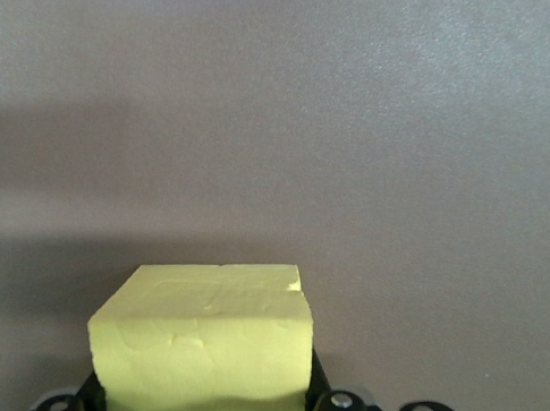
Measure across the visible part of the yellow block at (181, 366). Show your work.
Physical size ≈ 5.9 cm
Endpoints: (94, 366), (310, 366)
Size in the image = 310 - 94 = 216 px
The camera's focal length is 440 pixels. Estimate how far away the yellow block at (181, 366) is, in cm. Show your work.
Depth = focal length · physical size / size in the image = 440 · 5.9 / 216 = 12.0 cm
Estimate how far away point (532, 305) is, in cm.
16.4
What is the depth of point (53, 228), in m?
0.179
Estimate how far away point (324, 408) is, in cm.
11.0
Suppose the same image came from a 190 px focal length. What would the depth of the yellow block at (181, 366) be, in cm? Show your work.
Depth = focal length · physical size / size in the image = 190 · 5.9 / 216 = 5.2 cm
